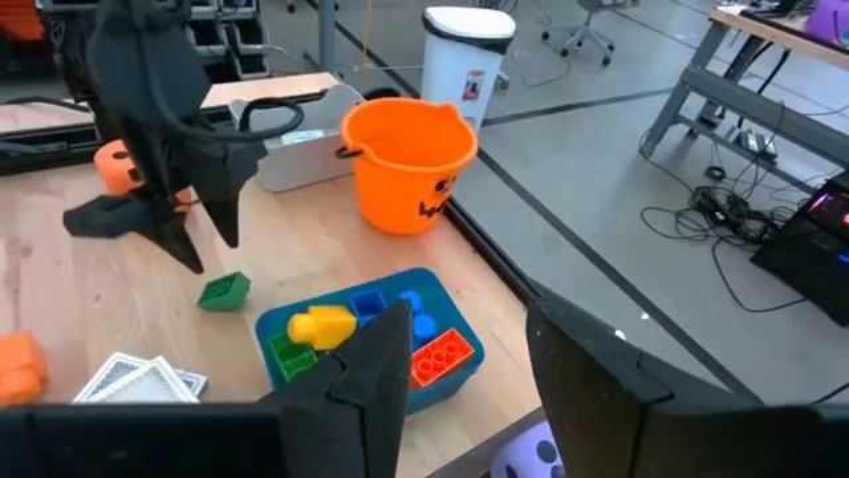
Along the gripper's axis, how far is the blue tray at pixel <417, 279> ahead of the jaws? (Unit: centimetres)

32.0 centimetres in the pointing direction.

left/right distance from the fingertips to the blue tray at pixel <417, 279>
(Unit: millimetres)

21 millimetres to the left to line up with the blue tray at pixel <417, 279>.

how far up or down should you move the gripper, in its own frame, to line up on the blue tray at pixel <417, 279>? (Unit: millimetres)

The TCP, moving up or down in the gripper's frame to center on the blue tray at pixel <417, 279>, needs to go 144 millimetres down.

